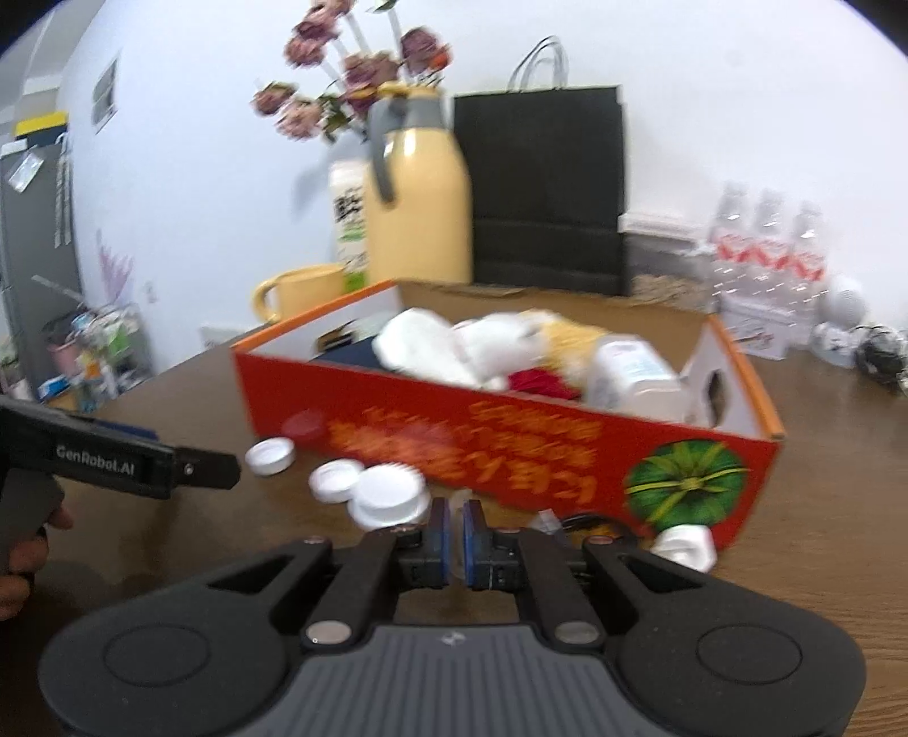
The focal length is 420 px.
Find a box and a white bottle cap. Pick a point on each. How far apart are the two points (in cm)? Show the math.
Box: pixel (528, 451), depth ~ 19.9 cm
White bottle cap: pixel (389, 495), depth ~ 21.4 cm
Offset in the image plane ~ 7.3 cm
Depth offset = 21.4 - 19.9 = 1.5 cm
Total distance = sqrt(offset in the image plane**2 + depth offset**2) = sqrt(7.3**2 + 1.5**2) = 7.5 cm
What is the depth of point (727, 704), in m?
0.035
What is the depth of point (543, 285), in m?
0.561
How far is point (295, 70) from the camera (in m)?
0.666
